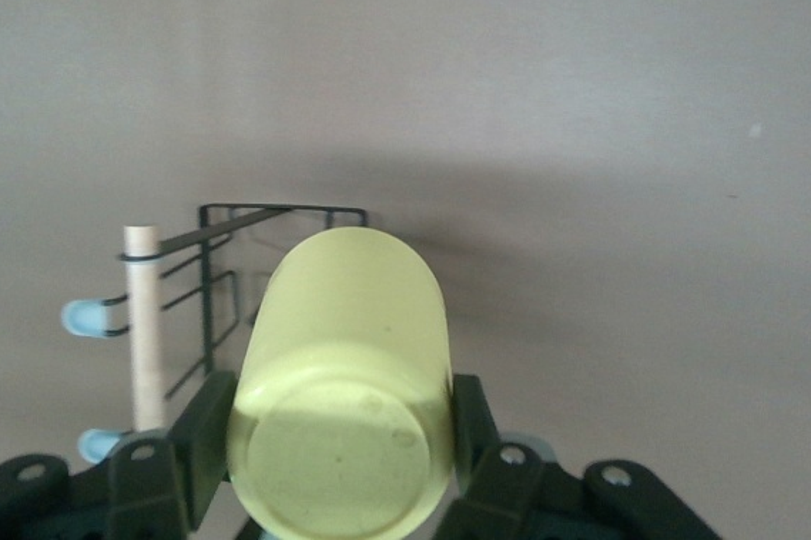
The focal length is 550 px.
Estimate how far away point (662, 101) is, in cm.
35.6
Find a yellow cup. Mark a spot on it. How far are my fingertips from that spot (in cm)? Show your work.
Where the fingertips would meet: at (347, 401), depth ~ 16.4 cm
Yellow cup: at (341, 425), depth ~ 13.2 cm
Ahead = object depth - fingertip depth = 13.2 - 16.4 = -3.2 cm
Right of the fingertips ~ 0.1 cm
Down from the fingertips ~ -0.6 cm
Straight-line distance = sqrt(ahead**2 + right**2 + down**2) = sqrt((-3.2)**2 + 0.1**2 + (-0.6)**2) = 3.3 cm
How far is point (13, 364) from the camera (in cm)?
49.3
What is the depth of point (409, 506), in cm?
13.7
